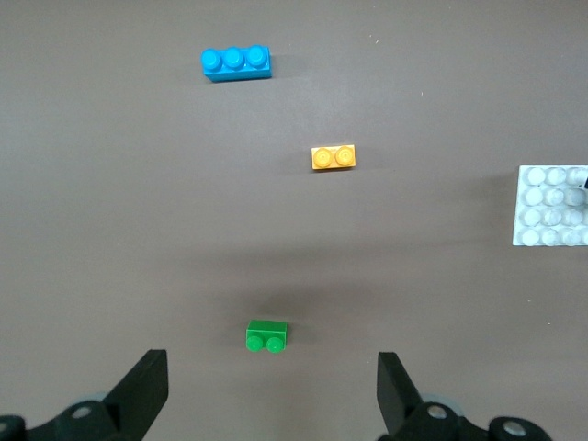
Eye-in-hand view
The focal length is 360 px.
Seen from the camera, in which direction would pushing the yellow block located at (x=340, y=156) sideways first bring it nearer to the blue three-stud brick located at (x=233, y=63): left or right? left
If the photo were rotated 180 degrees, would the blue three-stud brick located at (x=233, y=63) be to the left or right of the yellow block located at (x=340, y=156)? right
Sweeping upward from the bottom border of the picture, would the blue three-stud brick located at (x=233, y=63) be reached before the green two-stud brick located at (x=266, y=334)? no
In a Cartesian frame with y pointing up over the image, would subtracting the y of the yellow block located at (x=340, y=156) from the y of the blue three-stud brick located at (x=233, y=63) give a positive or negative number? positive
